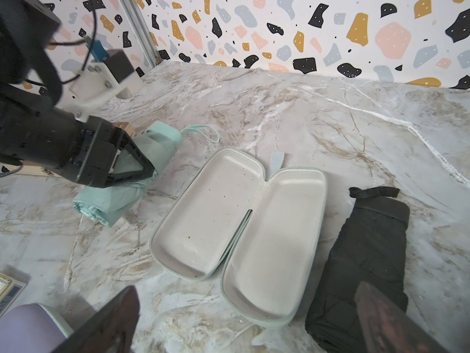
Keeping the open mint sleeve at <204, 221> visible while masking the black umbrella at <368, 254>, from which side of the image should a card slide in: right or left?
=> Right
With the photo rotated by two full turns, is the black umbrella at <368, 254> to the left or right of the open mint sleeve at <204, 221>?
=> Right
